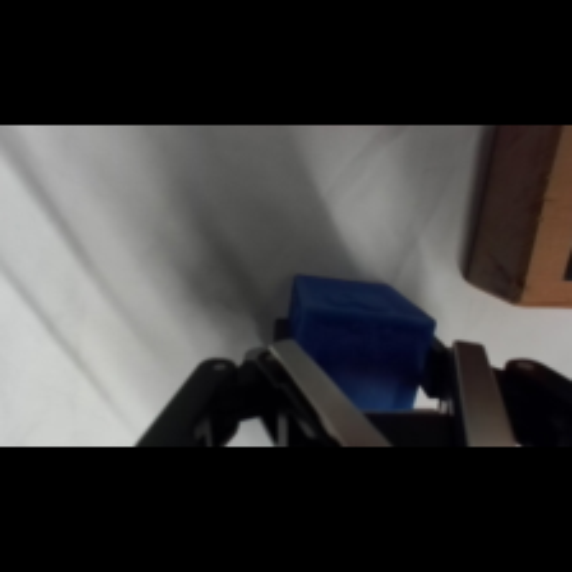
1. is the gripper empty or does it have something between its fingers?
it has something between its fingers.
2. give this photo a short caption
a gripper with a blue block over a white surface.
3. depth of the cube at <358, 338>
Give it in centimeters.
12.4
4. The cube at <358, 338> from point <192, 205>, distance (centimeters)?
10.5
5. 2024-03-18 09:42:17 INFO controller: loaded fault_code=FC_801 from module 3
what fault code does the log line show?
the fault code is FC_801.
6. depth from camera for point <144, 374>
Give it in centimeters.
18.2
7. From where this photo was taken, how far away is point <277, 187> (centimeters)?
15.8
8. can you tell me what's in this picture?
a robot gripper has a blue block between its fingers over a white, slightly wrinkled surface, with part of a brown wooden object at the right edge.
